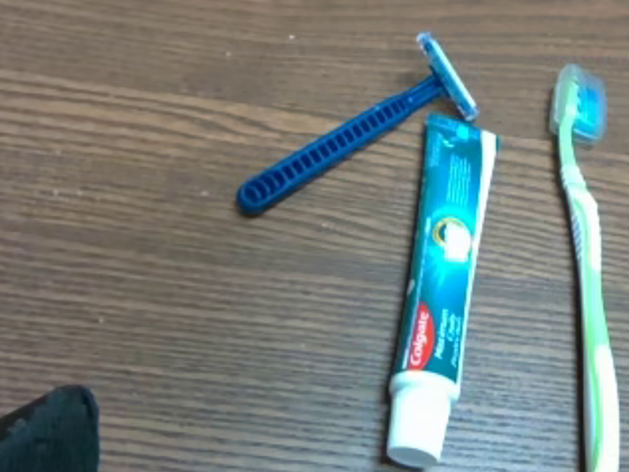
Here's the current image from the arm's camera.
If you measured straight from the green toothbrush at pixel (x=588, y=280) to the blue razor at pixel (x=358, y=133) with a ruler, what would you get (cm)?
approx. 10.9 cm
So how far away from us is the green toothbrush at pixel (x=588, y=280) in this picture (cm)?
approx. 23.4 cm
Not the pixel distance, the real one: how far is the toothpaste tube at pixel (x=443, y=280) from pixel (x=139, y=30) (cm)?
approx. 18.6 cm
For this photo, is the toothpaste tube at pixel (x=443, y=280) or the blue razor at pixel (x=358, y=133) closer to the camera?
the toothpaste tube
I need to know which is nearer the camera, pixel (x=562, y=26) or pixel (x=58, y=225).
pixel (x=58, y=225)
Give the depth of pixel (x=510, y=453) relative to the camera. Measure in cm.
approx. 20.3 cm
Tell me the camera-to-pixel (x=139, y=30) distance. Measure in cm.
approx. 30.5 cm
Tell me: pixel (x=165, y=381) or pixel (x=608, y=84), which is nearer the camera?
pixel (x=165, y=381)
